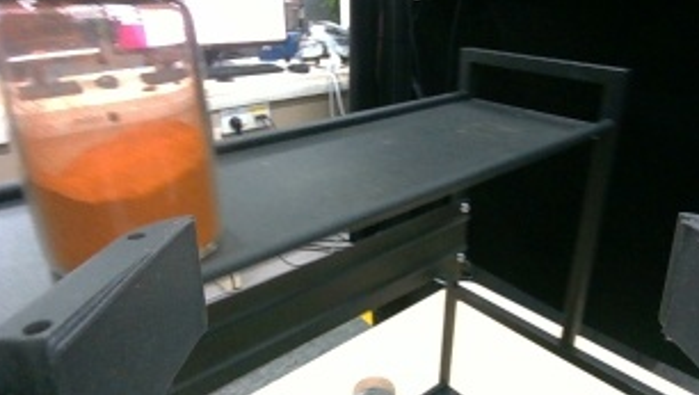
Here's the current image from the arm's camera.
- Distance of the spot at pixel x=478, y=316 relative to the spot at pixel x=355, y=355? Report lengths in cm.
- roughly 17.0 cm
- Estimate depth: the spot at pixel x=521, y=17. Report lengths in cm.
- roughly 115.1 cm
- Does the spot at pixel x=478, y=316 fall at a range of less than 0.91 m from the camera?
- yes
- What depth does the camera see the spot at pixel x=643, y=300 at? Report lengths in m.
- roughly 1.066 m
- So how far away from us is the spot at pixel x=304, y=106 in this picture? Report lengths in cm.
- roughly 178.9 cm
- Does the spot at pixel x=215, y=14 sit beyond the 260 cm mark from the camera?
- no
